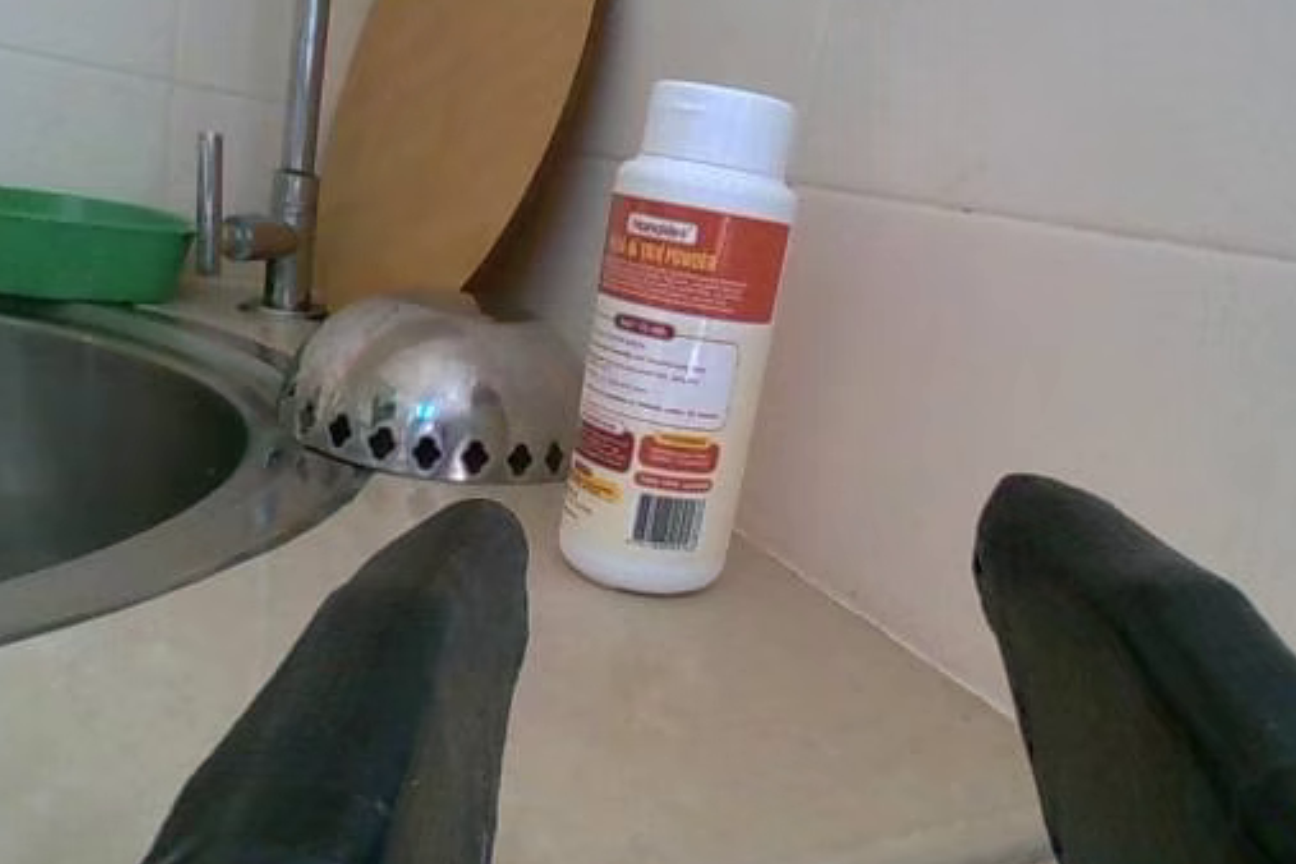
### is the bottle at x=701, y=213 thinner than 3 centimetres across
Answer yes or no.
No.

